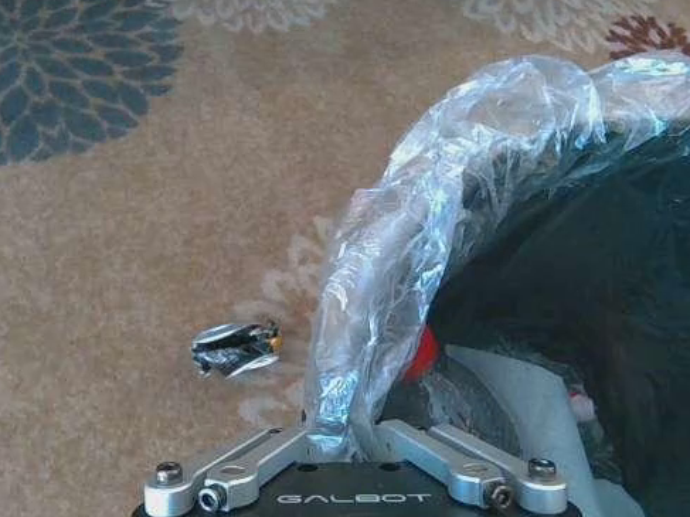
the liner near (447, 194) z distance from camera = 17 cm
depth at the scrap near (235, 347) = 47 cm
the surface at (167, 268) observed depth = 55 cm
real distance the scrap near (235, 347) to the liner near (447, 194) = 34 cm
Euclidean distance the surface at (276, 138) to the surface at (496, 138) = 52 cm
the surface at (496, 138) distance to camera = 18 cm
